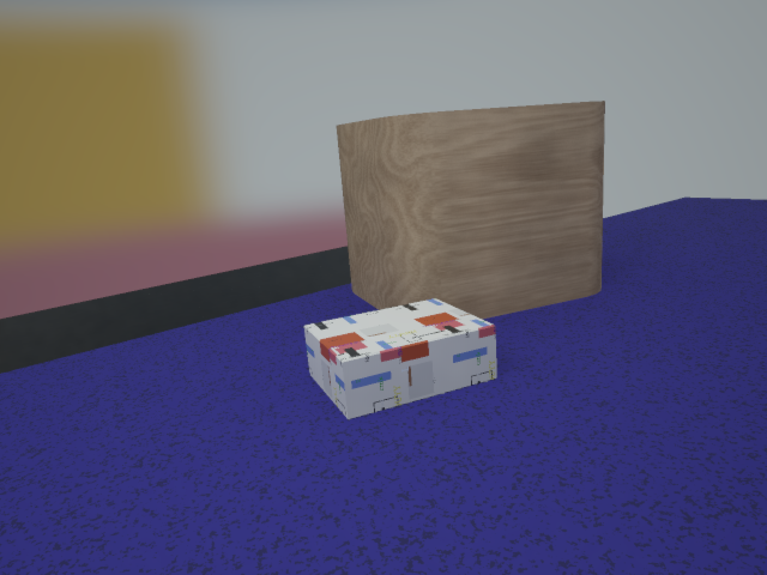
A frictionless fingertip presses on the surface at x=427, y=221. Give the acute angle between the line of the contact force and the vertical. 90°
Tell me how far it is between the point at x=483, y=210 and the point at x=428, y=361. 0.134 meters
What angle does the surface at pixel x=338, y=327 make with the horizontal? 0°
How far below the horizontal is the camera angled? 15°
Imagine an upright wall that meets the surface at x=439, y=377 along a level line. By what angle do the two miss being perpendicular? 90°
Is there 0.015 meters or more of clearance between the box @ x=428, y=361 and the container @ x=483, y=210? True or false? true
